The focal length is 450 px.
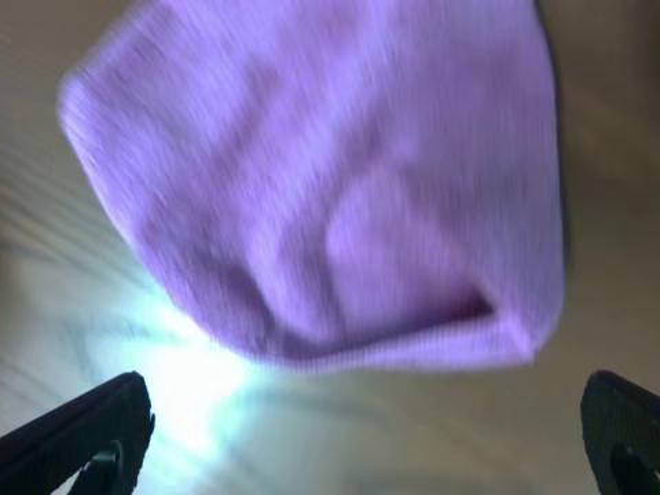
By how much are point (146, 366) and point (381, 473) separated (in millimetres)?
150

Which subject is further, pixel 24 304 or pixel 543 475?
pixel 24 304

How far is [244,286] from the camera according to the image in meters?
0.244

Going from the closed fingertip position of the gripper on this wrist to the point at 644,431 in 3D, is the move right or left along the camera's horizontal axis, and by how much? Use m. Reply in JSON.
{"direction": "right", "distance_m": 0.045}

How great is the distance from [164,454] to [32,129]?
0.662ft

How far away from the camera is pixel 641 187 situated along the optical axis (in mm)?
224

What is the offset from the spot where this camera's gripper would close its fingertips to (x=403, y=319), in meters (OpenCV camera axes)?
(0.034, 0.005, 0.146)

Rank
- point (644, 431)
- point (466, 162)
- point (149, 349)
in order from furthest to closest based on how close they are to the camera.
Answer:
point (149, 349) > point (466, 162) > point (644, 431)

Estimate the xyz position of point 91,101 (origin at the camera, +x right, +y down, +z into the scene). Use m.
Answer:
(-0.122, -0.075, 0.235)

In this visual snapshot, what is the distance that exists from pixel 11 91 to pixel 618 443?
12.48 inches

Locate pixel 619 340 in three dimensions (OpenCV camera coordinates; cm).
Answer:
(15.9, 5.1, 23.3)

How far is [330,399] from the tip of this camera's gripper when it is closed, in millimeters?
170

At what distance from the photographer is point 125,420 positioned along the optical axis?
9.2 centimetres

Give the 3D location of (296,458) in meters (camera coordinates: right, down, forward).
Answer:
(-0.019, 0.124, 0.262)

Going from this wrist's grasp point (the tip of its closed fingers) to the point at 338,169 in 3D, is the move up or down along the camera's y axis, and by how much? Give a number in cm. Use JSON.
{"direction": "up", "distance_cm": 7.6}

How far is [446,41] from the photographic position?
0.748ft

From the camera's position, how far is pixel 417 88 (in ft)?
0.763

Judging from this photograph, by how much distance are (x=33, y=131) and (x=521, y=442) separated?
1.071 feet

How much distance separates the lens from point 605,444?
8.0 cm

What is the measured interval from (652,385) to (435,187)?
163 millimetres

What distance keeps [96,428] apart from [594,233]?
0.238 metres

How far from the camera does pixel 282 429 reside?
0.261 metres

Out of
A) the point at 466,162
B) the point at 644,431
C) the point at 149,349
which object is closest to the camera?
the point at 644,431

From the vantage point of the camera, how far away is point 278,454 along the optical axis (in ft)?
0.864

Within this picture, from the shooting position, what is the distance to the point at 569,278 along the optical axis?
23.3cm

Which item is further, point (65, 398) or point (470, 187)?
point (65, 398)
